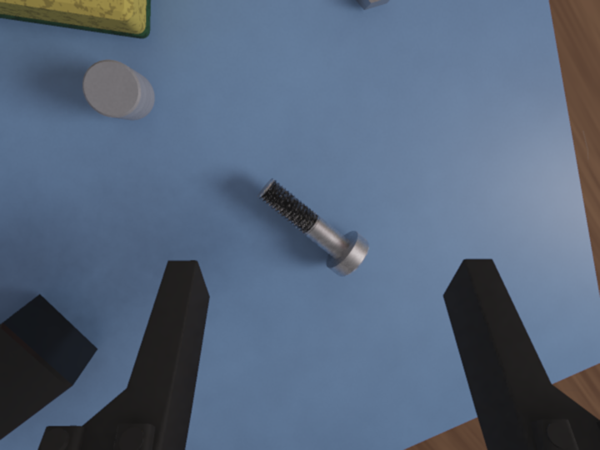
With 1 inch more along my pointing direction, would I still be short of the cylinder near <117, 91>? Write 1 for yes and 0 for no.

1

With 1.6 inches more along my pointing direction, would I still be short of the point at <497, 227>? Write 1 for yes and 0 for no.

1

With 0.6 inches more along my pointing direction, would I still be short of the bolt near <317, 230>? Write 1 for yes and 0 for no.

1

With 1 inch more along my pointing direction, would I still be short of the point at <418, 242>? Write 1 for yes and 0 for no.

1

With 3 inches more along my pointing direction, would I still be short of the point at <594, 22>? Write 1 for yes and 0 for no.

1

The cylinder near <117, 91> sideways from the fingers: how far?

6.6 centimeters left.

